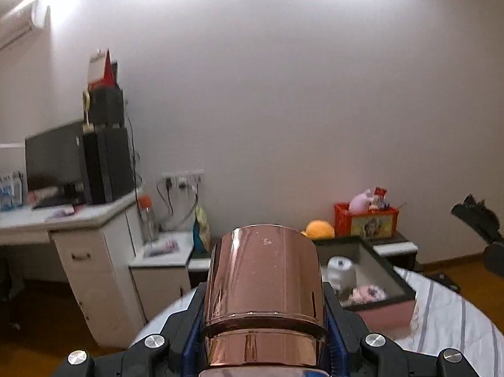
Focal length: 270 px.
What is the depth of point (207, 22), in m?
1.187
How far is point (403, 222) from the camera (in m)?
1.594
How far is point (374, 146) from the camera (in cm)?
144.3
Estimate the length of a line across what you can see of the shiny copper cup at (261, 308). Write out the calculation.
Physical span ≈ 4.0 cm
Opposite edges: (204, 308), (323, 308)
Span in pixels = 323 − 204 = 119 px
